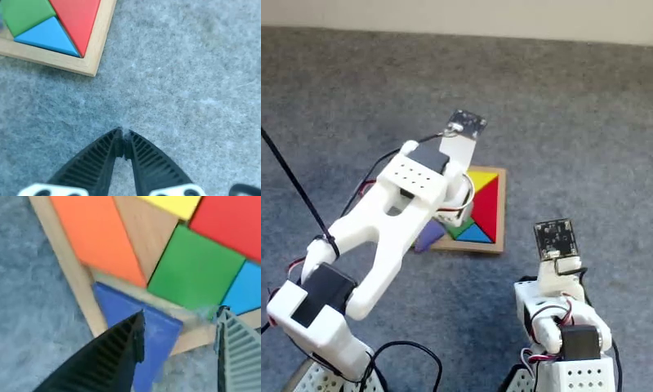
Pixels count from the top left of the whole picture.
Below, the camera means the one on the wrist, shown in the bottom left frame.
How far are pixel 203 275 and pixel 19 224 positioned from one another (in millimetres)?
91

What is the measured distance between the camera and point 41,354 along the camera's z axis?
0.590 feet

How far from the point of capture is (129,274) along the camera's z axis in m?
0.147

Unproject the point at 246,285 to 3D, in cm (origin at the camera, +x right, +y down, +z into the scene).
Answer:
(5.5, -0.4, 14.3)

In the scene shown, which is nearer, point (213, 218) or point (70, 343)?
point (213, 218)

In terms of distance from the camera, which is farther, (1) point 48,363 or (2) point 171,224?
(1) point 48,363

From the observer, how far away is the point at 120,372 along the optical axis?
0.328 ft

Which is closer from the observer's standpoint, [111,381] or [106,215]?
[111,381]

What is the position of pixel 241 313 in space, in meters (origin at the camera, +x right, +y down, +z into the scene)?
(0.054, 0.010, 0.150)

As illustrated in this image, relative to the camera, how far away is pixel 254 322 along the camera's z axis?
15.1 centimetres

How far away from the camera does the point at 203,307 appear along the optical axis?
0.149 m

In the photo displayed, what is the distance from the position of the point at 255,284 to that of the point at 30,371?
0.428 ft

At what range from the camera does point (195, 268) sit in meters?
0.142

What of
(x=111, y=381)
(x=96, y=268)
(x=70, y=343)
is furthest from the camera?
(x=70, y=343)

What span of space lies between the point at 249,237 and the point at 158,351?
0.071m

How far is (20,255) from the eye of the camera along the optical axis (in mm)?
160

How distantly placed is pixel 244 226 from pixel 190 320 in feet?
0.181

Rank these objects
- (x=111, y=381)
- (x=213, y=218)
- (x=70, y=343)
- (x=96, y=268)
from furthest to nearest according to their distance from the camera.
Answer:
(x=70, y=343) > (x=96, y=268) > (x=213, y=218) > (x=111, y=381)

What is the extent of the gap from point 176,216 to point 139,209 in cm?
1.7

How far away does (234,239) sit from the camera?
5.35 inches

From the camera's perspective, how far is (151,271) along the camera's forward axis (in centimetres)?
14.6

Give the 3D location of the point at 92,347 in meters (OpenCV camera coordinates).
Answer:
(-0.012, 0.017, 0.106)

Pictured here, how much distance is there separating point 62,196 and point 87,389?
0.085m
